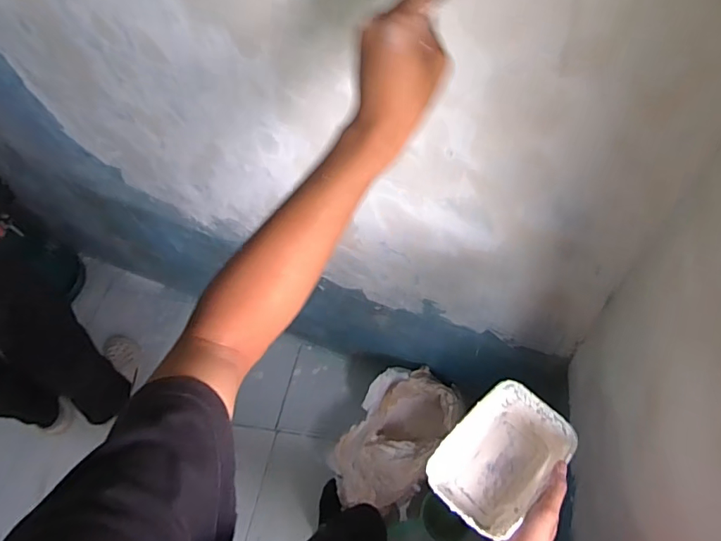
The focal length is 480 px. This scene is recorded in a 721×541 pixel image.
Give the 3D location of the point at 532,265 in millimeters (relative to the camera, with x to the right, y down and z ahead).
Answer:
(304, -8, 817)

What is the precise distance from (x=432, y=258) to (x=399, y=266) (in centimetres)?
10.5

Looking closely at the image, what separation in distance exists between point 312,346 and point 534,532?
125.8cm

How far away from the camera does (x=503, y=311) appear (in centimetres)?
100.1

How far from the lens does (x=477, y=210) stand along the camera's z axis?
745 mm

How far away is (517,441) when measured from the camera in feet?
2.117

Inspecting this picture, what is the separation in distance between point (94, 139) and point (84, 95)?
0.153 metres

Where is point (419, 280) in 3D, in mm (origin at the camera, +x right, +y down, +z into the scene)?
(132, 21, 1042)

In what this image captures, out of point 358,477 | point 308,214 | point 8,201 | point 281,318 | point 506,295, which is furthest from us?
point 8,201

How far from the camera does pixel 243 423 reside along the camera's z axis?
1629 millimetres

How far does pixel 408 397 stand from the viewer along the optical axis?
137.4 centimetres

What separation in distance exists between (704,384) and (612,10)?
38.0 cm

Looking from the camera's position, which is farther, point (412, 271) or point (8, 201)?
point (8, 201)

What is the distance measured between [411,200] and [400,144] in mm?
404

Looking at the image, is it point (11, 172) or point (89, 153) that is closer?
point (89, 153)

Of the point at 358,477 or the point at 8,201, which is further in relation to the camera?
the point at 8,201

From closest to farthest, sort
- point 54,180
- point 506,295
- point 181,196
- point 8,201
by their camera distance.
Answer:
point 506,295
point 181,196
point 54,180
point 8,201

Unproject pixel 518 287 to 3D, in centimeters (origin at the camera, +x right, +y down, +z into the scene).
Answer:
(30.9, 3.1, 90.8)

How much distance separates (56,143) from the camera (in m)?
1.229

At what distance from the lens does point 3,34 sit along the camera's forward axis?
0.922 m

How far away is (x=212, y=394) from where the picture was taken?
0.396 metres

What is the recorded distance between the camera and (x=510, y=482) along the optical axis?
0.622 metres

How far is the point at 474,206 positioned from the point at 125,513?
0.590 meters
